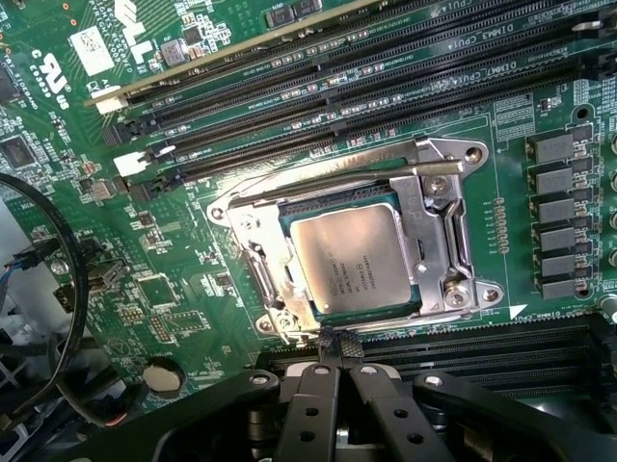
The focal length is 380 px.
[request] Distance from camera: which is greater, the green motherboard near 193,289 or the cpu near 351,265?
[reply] the green motherboard
